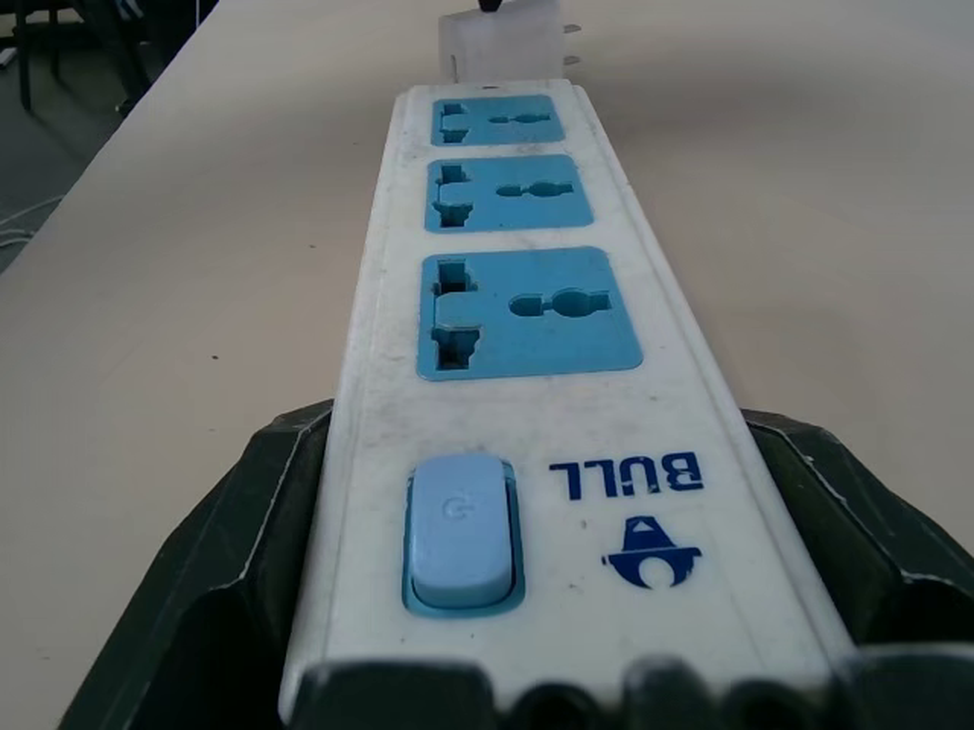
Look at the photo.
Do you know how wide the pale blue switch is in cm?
1.1 cm.
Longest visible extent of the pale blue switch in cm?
1.7 cm.
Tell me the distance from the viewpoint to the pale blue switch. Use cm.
6.4 cm.
